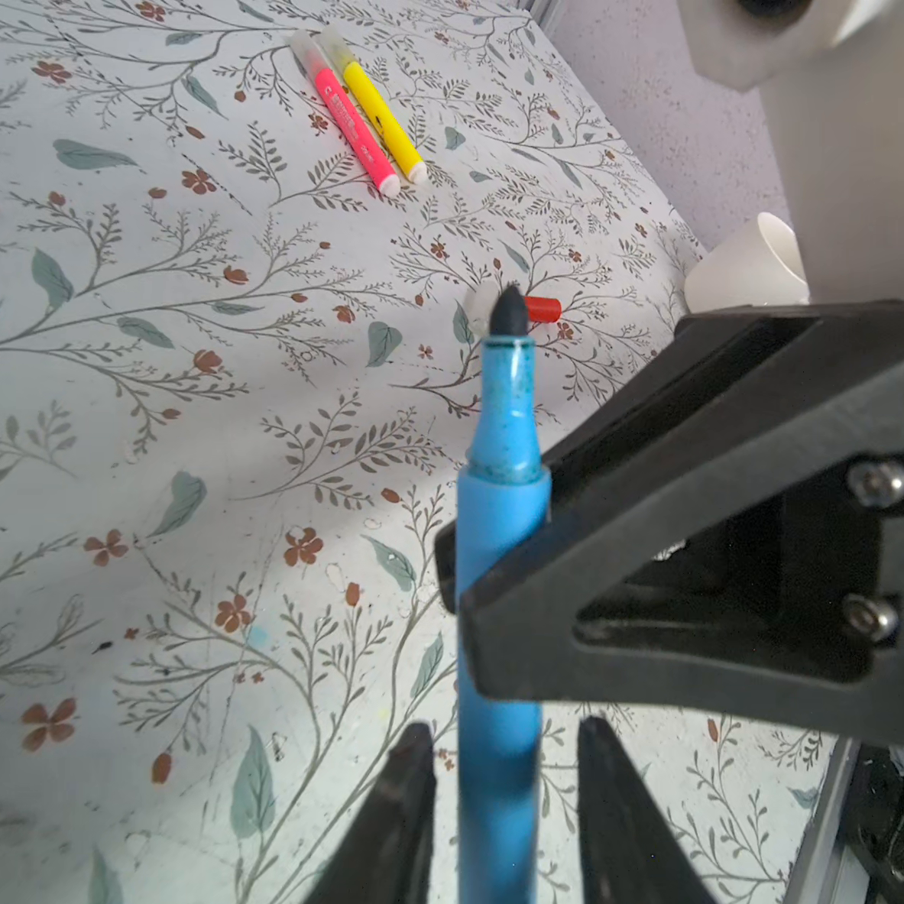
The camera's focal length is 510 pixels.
Query: Pushing the pink pen at [308, 52] away from the red cap at [542, 307]: right or left, camera view?
Result: left
Query: Looking through the camera, which side of the red cap at [542, 307] does the pink pen at [308, 52] not sit on, right or left?
Result: right
